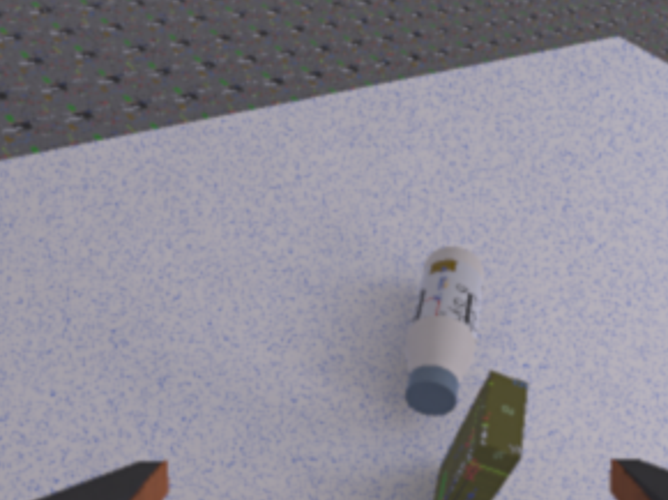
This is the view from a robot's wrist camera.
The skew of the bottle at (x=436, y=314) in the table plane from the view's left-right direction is 76°.
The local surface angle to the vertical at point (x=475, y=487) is 0°.
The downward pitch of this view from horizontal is 39°.
